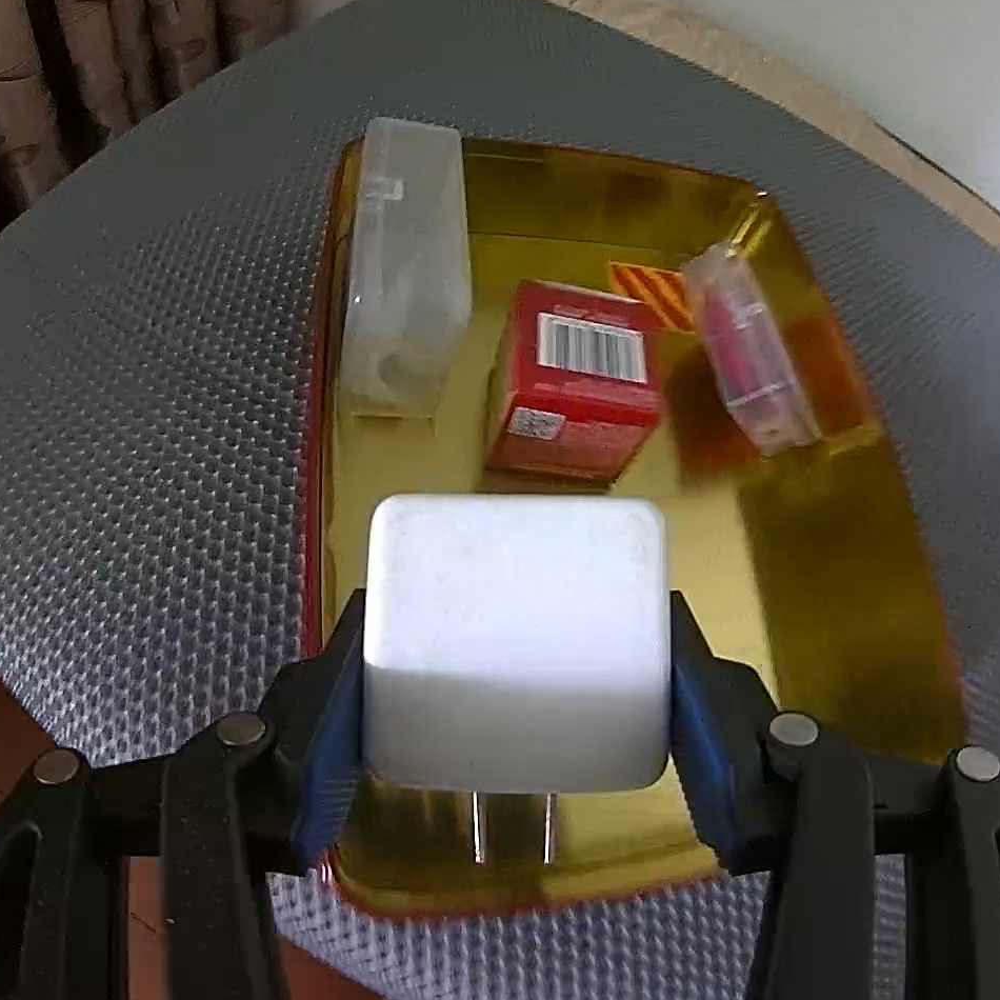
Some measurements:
Input: How wide must the gripper open to fit around the red box?
Output: 0.045m.
Input: Find the distance between the gold tray and the camera.
Output: 0.197m.
Input: Could you estimate how far the red box is from the camera?
Output: 0.180m.
Input: Estimate the camera's range to the white charger.
Output: 0.091m.
